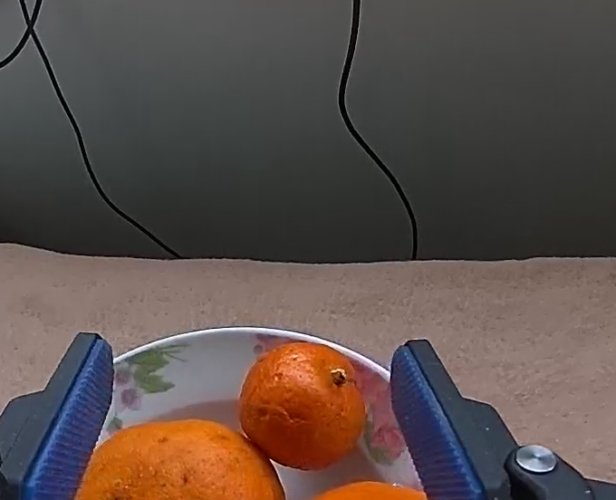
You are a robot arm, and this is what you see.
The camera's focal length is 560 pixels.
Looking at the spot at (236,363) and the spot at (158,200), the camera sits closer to the spot at (236,363).
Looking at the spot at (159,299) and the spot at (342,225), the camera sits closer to the spot at (159,299).
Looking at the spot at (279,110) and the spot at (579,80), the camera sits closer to the spot at (579,80).
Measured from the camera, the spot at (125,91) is 15 in away.
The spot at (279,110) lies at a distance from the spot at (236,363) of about 8 in.
